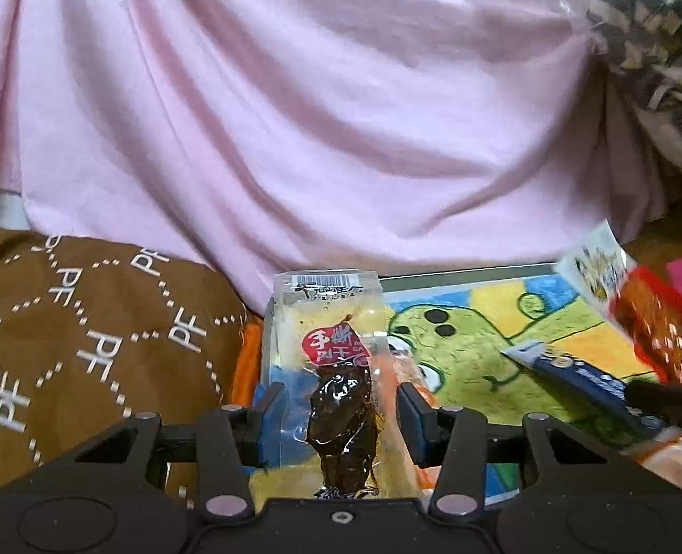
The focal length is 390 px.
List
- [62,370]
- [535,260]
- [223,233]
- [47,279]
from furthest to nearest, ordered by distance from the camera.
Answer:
[535,260] > [223,233] > [47,279] > [62,370]

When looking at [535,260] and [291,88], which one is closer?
[291,88]

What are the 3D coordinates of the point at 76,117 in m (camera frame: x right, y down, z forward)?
(-0.276, -0.172, 0.320)

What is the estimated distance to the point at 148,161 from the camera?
336 millimetres

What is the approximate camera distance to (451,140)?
15.81 inches

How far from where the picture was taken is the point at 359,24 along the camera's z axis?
377 millimetres

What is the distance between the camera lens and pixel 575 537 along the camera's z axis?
0.142 ft

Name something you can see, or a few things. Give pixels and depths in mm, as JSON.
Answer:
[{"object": "pink cloth", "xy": [312, 94], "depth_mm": 378}]

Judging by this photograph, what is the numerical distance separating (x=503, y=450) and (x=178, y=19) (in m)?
0.48

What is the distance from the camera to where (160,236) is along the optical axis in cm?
35.9

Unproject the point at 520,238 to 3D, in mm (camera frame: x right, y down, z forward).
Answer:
(207, -46, 420)

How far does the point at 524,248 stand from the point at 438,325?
0.15 meters

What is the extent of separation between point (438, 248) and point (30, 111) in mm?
476

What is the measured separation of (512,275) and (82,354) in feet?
1.36

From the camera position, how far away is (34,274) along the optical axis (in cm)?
23.9

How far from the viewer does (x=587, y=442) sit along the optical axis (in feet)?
0.24

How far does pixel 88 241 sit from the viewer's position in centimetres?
27.8

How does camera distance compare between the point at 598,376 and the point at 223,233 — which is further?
the point at 223,233
